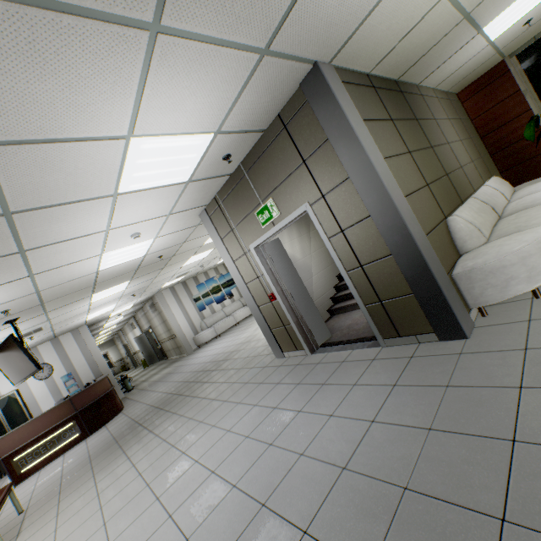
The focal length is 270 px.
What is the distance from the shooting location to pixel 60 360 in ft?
33.3

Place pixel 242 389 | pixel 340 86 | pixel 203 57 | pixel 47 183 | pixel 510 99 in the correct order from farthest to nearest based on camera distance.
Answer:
pixel 510 99 > pixel 242 389 > pixel 340 86 > pixel 47 183 > pixel 203 57

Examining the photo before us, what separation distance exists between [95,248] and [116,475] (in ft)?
11.5

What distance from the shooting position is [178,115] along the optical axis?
2.54m

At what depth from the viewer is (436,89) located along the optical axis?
5.70 meters

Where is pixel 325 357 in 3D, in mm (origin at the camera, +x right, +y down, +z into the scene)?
(855, 1372, 4242)

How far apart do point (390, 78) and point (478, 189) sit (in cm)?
269

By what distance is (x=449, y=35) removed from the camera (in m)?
3.77

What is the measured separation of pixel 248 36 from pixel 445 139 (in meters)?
4.33

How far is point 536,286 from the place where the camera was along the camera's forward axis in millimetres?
2783

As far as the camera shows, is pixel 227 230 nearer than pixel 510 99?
Yes

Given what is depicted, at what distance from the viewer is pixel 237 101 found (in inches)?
110

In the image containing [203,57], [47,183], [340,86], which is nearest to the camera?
[203,57]

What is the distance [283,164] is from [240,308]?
37.5 ft

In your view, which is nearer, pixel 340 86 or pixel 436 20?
pixel 340 86

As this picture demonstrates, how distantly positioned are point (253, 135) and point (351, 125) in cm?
135

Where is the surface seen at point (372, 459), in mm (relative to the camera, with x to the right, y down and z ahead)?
(760, 1409, 2018)

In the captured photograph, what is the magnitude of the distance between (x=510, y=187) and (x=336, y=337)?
4.95 meters

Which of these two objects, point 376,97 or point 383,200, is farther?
point 376,97

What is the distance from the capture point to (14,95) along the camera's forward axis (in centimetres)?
166

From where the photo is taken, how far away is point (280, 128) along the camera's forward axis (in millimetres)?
3461

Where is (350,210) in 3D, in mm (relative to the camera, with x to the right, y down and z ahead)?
(948, -717, 3211)

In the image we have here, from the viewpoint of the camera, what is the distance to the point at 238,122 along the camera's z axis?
313 centimetres
